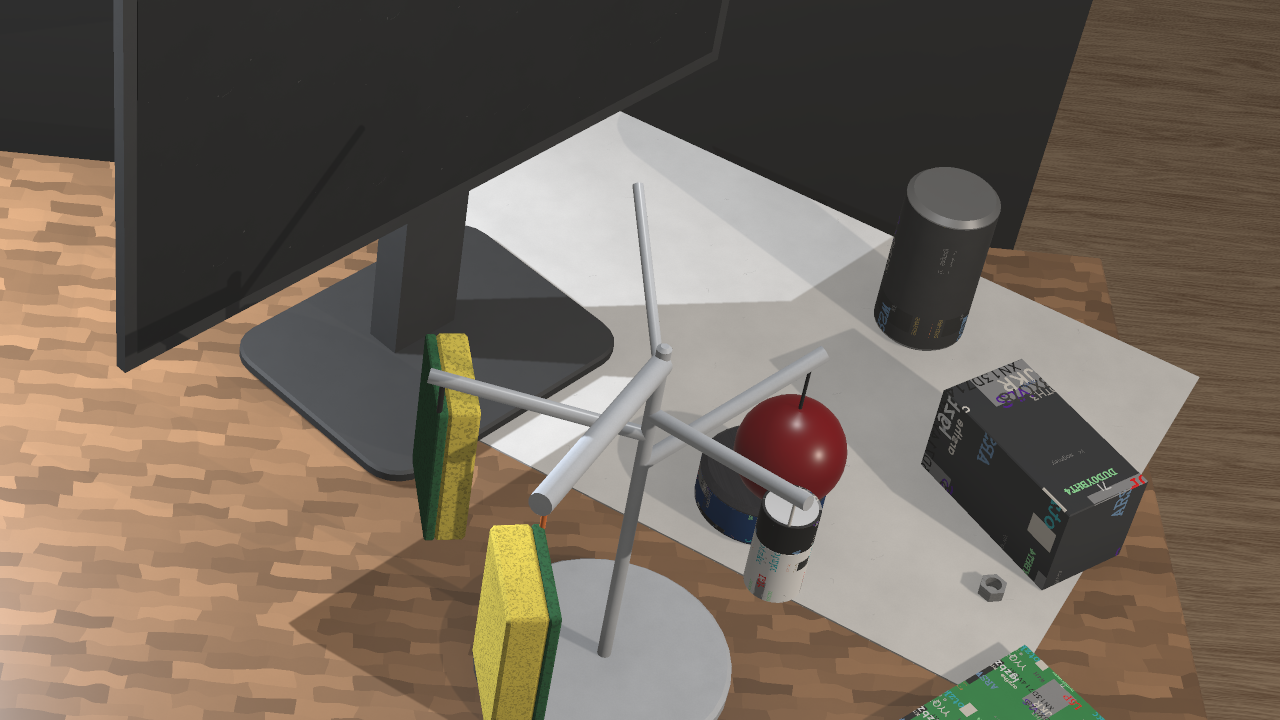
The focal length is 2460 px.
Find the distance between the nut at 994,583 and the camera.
Around 1.59 metres.
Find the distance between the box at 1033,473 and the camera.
Around 1.57 metres.
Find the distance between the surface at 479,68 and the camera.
Around 1.53 metres.
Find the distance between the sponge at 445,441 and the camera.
Around 1.39 metres.
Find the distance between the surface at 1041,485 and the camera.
Around 1.57 metres.
